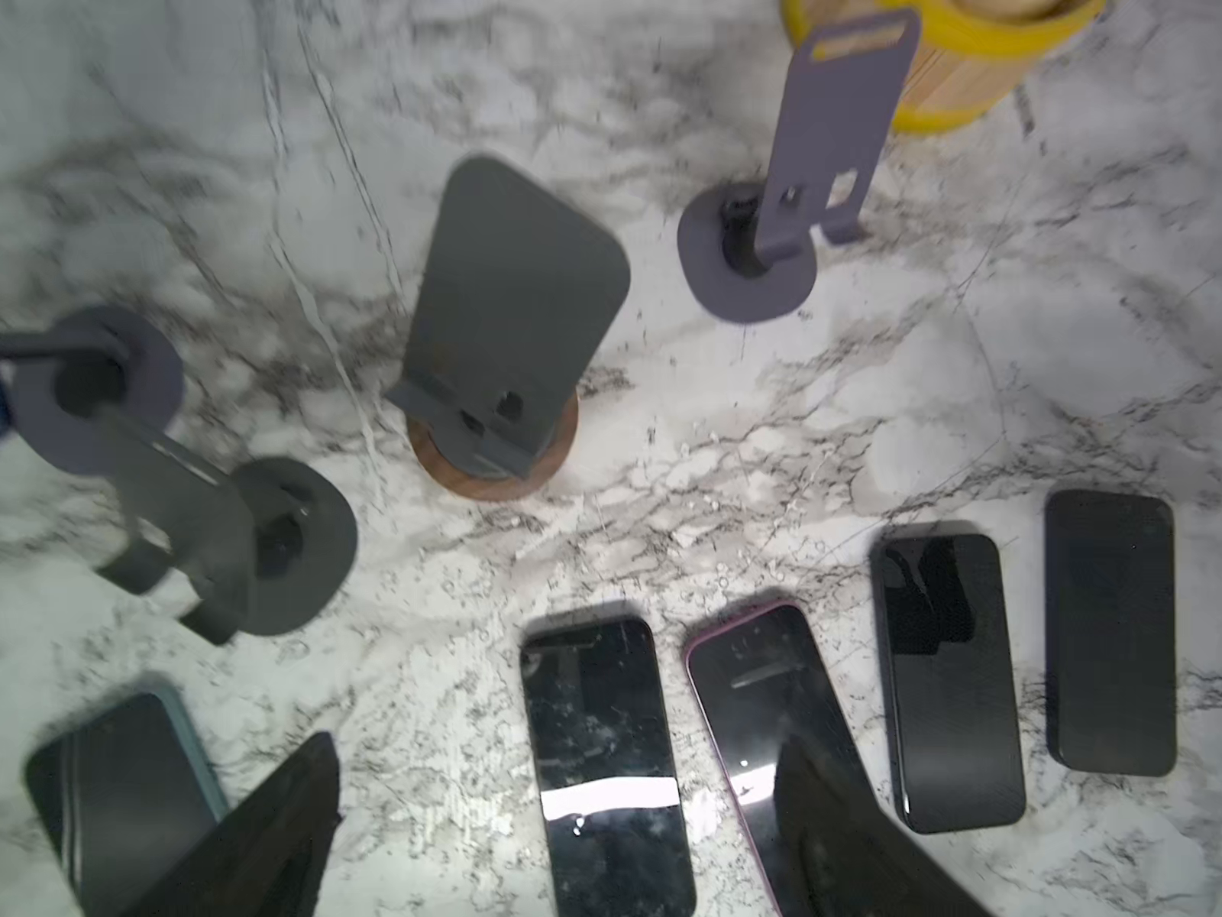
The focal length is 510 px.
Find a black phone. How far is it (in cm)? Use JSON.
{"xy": [593, 691], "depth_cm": 26.1}
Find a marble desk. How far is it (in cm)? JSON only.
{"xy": [908, 359], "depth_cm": 29.9}
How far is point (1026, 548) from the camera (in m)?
0.296
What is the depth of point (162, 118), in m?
0.276
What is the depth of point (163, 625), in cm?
25.6
